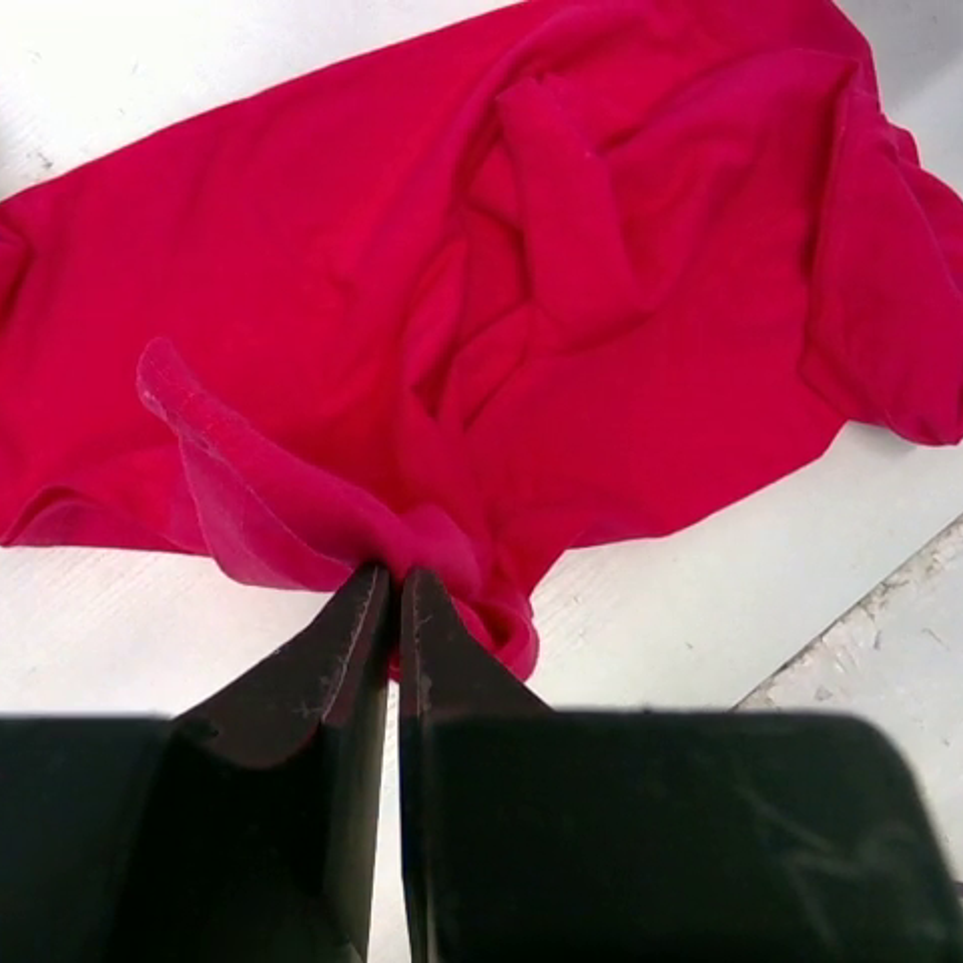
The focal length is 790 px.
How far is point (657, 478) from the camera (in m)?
0.39
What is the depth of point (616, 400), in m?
0.39
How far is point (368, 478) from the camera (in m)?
0.37
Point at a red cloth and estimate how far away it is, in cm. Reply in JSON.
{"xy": [544, 275], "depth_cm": 36.1}
